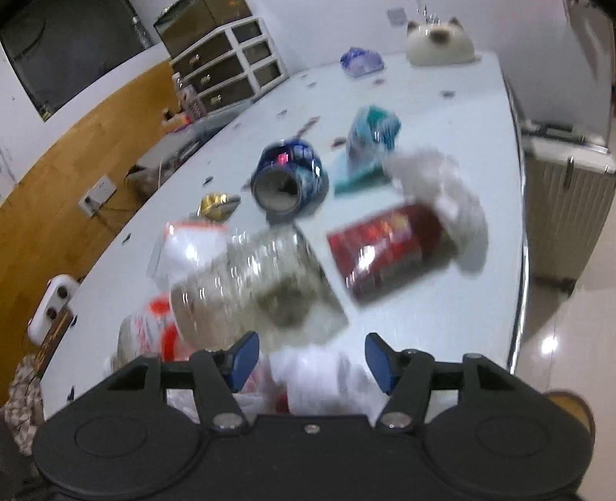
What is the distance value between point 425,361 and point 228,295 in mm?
142

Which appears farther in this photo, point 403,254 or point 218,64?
point 218,64

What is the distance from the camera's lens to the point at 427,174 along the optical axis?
18.3cm

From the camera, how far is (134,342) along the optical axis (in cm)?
18.6

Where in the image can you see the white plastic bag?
[308, 376]

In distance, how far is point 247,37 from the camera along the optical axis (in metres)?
0.724

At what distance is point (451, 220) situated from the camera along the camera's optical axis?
0.179 metres

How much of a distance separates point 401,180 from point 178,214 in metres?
0.398

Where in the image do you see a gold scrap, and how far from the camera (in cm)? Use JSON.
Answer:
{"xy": [218, 204], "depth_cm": 36.7}

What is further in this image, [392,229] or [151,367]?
[392,229]

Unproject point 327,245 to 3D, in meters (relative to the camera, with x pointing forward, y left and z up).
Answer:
(0.266, -0.011, 0.021)

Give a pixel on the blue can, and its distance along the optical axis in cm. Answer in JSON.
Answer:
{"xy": [289, 181], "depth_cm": 28.8}

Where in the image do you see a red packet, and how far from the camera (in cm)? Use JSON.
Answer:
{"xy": [389, 251], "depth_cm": 20.0}

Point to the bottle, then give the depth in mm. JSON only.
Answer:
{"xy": [262, 293], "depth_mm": 191}

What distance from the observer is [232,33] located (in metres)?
0.662

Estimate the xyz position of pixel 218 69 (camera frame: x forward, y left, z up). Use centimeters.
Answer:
(76.6, 32.8, 67.3)

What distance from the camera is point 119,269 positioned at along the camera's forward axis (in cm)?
42.4

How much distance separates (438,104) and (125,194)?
3.913 feet

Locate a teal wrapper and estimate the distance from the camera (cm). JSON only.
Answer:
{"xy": [370, 143], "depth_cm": 27.3}

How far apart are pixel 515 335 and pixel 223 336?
0.198m

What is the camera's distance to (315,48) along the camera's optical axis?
2.582ft

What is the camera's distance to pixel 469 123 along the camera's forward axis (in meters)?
0.313

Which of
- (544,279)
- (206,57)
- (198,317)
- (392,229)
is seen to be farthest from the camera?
(544,279)
